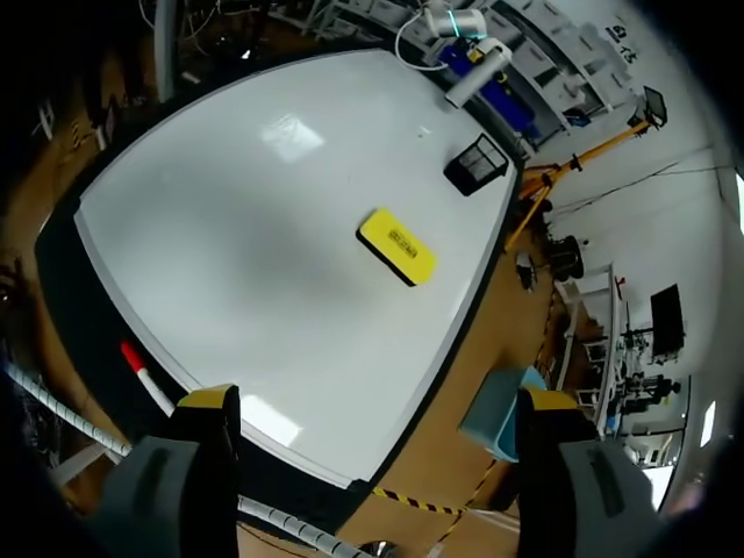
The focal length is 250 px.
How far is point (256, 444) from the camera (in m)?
0.204
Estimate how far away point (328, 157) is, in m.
0.325
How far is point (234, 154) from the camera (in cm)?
26.1
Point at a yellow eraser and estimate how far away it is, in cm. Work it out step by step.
Location: (384, 233)
Edge pixels: (367, 219), (429, 278)
Span in pixels = √((429 − 367)² + (278 − 219)²) = 86 px
Actual span ≈ 11.2 cm
Distance from the camera = focal length × actual span / span in pixels = 250 × 11.2 / 86 = 32.6 cm
